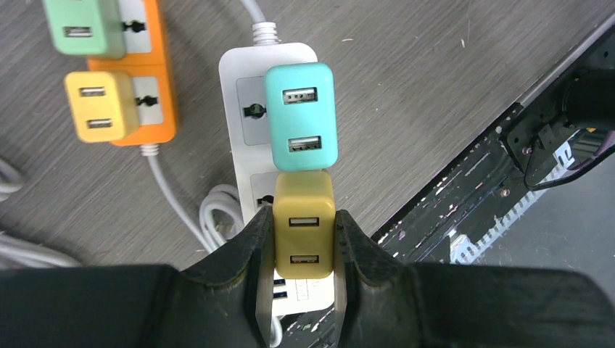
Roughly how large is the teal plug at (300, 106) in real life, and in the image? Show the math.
Physical span ≈ 4.0 cm
Endpoints: (297, 63), (306, 170)
Apparent span = √((306 - 297)² + (170 - 63)²) = 107 px
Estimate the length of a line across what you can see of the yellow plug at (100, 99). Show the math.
Physical span ≈ 3.9 cm
Endpoints: (96, 71), (108, 141)
Apparent span = √((108 - 96)² + (141 - 71)²) = 71 px
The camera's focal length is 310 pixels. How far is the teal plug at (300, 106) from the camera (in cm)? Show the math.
Depth = focal length · physical span / apparent span = 310 · 4.0 / 107 = 11.6 cm
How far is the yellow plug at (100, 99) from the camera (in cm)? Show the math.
Depth = focal length · physical span / apparent span = 310 · 3.9 / 71 = 17.0 cm
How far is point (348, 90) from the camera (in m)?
0.293
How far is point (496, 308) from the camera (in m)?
0.032
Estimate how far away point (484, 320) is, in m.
0.031
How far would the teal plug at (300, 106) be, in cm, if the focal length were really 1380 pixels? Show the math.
Depth = focal length · physical span / apparent span = 1380 · 4.0 / 107 = 51.6 cm
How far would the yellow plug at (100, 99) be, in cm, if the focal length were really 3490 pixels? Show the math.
Depth = focal length · physical span / apparent span = 3490 · 3.9 / 71 = 191.7 cm
